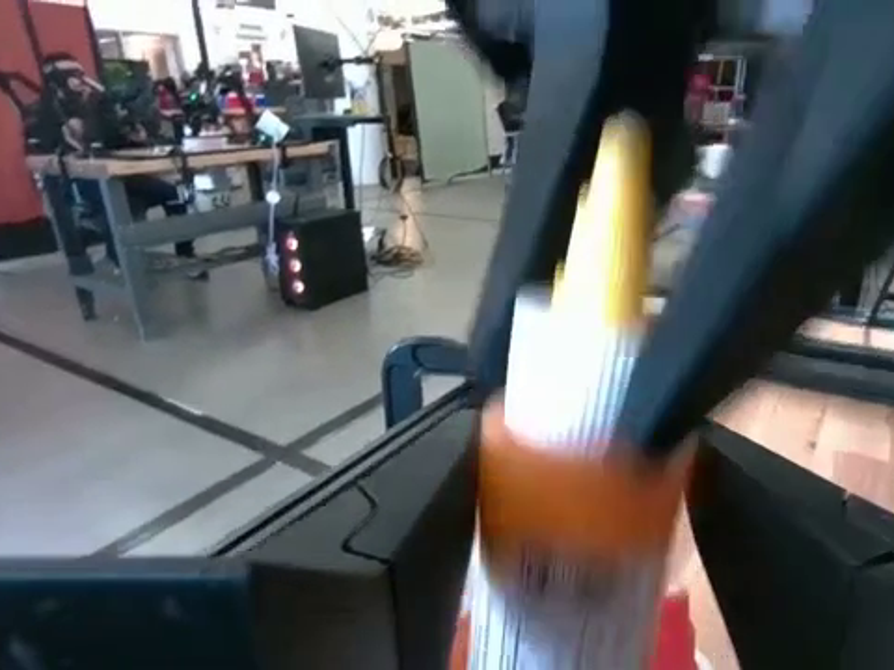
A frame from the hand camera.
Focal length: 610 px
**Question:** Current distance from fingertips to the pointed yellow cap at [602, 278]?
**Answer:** I estimate 37 millimeters.

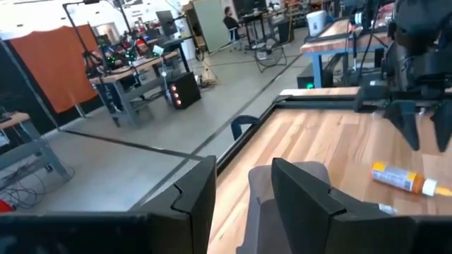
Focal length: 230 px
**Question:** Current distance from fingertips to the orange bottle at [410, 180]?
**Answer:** I estimate 417 millimeters.

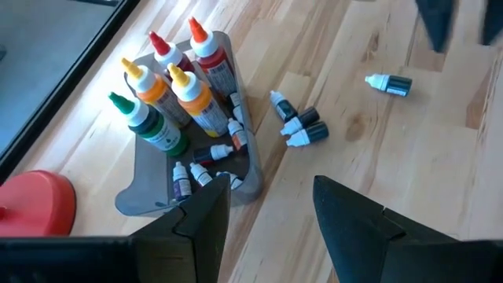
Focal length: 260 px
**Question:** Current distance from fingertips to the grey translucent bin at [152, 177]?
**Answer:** I estimate 262 millimeters.

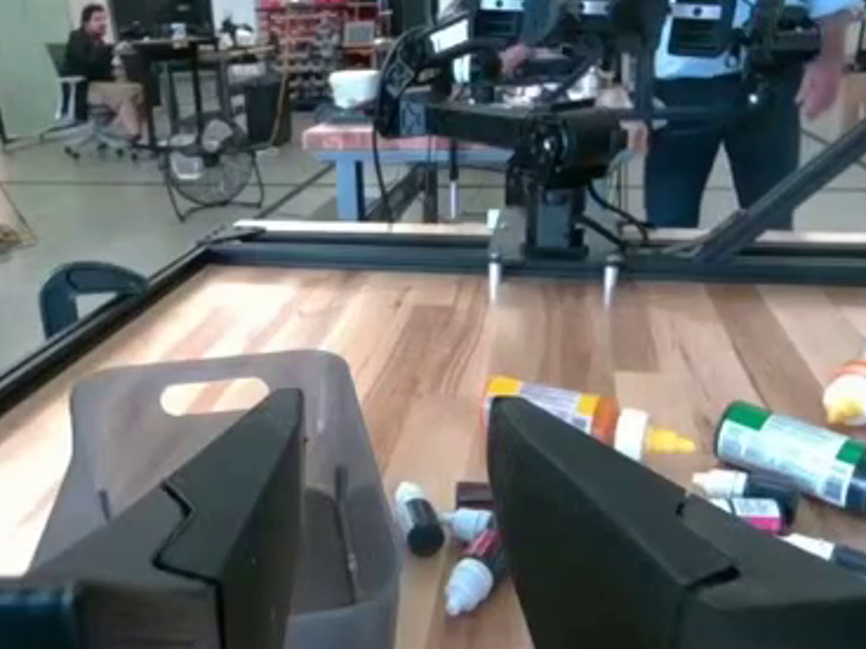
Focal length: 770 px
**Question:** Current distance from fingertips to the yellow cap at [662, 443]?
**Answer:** I estimate 376 millimeters.

